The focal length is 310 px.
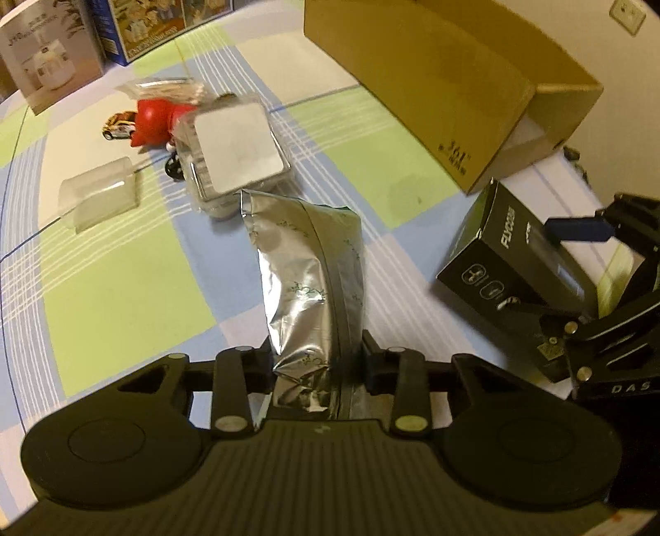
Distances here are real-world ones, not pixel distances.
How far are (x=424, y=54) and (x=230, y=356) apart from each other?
26.6 cm

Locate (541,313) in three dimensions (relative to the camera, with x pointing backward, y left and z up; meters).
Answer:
(-0.130, -0.116, -0.027)

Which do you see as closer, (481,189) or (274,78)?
(481,189)

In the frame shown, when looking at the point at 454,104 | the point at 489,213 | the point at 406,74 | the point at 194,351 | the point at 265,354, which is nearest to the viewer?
the point at 265,354

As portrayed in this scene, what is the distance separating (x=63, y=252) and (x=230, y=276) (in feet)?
0.564

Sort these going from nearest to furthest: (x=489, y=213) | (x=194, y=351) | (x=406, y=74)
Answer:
(x=489, y=213), (x=194, y=351), (x=406, y=74)

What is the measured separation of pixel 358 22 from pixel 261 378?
0.338m

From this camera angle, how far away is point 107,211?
226 mm

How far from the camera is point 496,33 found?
28.7cm

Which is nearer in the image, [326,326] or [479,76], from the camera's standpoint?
[326,326]

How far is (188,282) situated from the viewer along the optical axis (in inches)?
8.24

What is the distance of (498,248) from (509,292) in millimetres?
28

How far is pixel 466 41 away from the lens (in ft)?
0.543

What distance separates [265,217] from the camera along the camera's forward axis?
0.132 metres

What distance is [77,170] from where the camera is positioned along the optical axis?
0.797ft

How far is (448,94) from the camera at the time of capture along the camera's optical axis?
0.707 ft

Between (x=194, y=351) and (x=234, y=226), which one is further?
(x=234, y=226)

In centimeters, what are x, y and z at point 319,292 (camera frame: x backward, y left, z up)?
(-12.2, 0.1, -1.2)

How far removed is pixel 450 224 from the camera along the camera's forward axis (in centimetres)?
24.6

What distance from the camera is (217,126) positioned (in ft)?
0.590

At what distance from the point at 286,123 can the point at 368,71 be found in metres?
0.115

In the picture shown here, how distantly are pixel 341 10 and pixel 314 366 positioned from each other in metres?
0.358

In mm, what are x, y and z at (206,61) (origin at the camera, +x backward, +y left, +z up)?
(-324, 153, 264)
